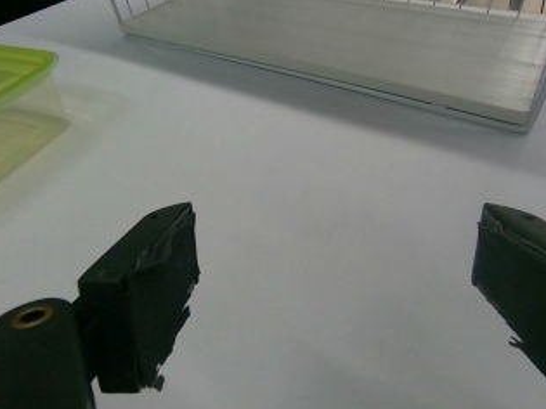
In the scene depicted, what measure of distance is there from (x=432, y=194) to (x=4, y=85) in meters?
0.274

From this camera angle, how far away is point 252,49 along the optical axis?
324 millimetres

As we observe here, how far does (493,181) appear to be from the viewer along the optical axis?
0.683ft

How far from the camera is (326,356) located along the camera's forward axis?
0.156m

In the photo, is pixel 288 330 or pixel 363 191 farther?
pixel 363 191

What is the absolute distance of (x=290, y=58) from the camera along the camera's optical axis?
306 mm

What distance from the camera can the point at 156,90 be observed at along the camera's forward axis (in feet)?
1.063

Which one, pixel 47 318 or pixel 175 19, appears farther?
pixel 175 19

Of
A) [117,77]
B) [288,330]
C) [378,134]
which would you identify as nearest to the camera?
[288,330]

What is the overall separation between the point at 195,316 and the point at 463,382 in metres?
0.117

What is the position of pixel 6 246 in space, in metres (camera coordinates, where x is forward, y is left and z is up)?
(0.223, 0.149, -0.024)

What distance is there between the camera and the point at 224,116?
0.937ft

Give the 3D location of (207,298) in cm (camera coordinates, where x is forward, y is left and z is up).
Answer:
(18.3, 3.1, -4.5)

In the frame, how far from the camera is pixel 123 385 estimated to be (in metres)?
0.070

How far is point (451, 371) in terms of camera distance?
0.474 ft

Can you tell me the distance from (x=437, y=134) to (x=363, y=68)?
81 mm

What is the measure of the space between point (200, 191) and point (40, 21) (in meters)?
0.380

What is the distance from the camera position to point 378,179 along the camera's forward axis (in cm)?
22.1

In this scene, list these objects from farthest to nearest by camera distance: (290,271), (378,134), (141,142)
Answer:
(141,142)
(378,134)
(290,271)

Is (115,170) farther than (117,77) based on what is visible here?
No

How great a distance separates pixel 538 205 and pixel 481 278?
0.463 ft

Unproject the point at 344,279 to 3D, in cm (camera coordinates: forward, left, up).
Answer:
(17.9, -3.4, -3.6)

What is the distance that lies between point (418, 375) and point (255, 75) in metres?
0.260
